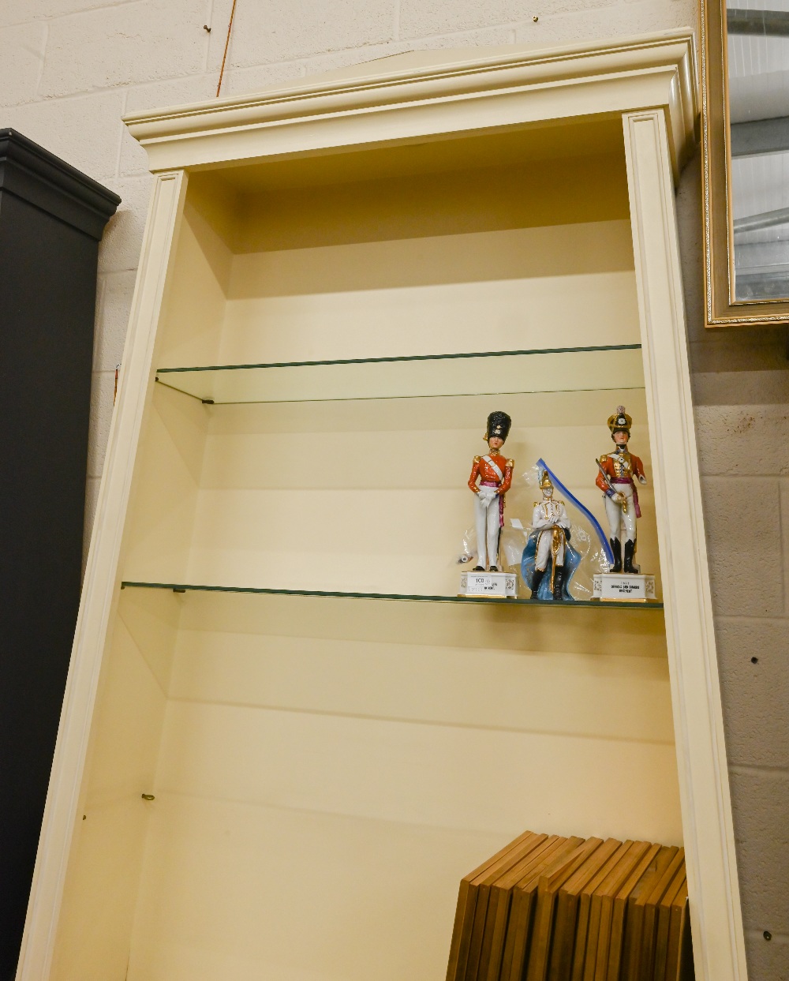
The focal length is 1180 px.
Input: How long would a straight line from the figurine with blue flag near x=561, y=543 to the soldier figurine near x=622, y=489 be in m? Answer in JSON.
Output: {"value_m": 0.12}
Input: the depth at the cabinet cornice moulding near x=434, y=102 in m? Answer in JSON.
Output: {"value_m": 1.85}
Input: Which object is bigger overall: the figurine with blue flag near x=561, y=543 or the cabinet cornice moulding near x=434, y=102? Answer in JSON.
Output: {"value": "cabinet cornice moulding"}
